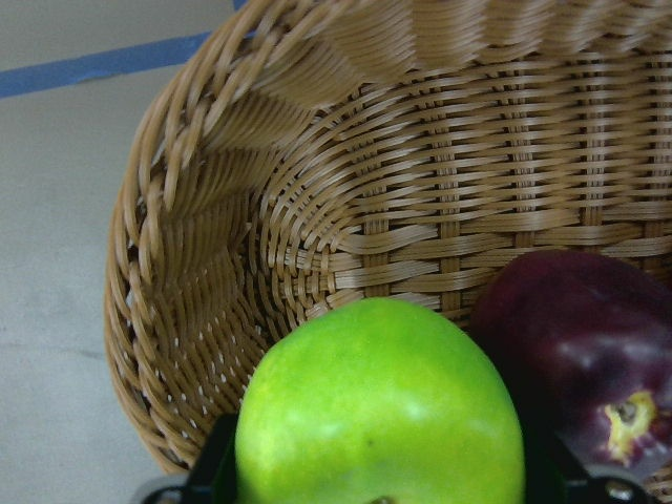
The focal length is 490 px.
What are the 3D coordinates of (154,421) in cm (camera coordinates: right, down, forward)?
(-6.3, 5.9, 16.4)

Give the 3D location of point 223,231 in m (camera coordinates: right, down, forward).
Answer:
(-0.047, -0.007, 0.191)

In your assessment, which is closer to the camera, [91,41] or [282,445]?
[282,445]

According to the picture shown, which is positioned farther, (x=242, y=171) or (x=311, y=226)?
(x=311, y=226)

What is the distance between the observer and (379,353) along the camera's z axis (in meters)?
0.124

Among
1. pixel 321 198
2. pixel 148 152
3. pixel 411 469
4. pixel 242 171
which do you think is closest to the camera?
pixel 411 469

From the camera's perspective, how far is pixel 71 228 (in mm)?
210

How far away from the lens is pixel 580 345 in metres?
0.153

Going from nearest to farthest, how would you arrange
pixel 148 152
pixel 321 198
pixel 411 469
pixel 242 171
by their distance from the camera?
pixel 411 469 → pixel 148 152 → pixel 242 171 → pixel 321 198

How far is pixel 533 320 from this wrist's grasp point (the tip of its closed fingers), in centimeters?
6.5

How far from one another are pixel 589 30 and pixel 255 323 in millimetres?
181

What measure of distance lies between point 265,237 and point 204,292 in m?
0.037

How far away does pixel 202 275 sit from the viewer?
18.3 centimetres

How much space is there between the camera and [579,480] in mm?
111

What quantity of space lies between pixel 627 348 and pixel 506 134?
97mm

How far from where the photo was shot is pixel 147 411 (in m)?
0.164

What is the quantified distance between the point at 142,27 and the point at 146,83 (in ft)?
0.068

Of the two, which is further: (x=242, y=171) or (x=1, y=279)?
(x=1, y=279)

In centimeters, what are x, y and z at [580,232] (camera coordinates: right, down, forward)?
(10.7, -0.7, 21.8)

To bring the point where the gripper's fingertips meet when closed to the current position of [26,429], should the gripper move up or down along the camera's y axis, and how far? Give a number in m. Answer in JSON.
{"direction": "down", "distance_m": 0.029}

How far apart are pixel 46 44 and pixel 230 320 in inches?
5.16

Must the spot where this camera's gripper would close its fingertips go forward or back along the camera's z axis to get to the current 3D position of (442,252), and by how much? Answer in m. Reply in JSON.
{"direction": "forward", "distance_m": 0.054}

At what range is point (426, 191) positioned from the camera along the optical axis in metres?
0.206

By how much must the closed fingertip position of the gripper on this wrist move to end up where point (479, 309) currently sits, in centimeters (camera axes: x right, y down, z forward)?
(4.5, -3.5, 3.7)

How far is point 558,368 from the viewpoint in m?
0.155

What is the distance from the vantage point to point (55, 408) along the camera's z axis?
0.234m

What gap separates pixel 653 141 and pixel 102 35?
232 millimetres
